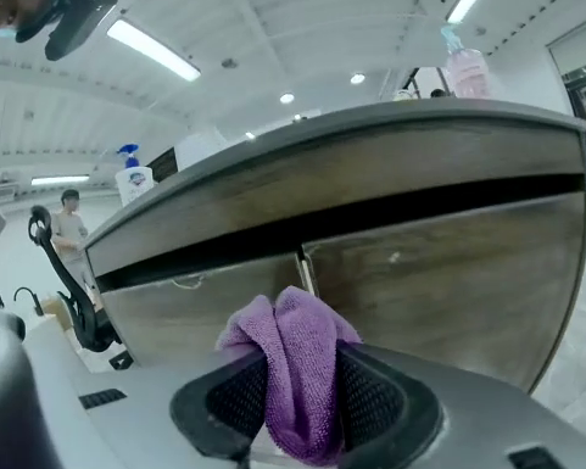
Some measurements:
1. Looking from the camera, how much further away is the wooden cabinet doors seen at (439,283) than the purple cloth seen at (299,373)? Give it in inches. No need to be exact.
2in
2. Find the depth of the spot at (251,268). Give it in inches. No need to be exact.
7in
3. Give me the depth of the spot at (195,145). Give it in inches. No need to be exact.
125in
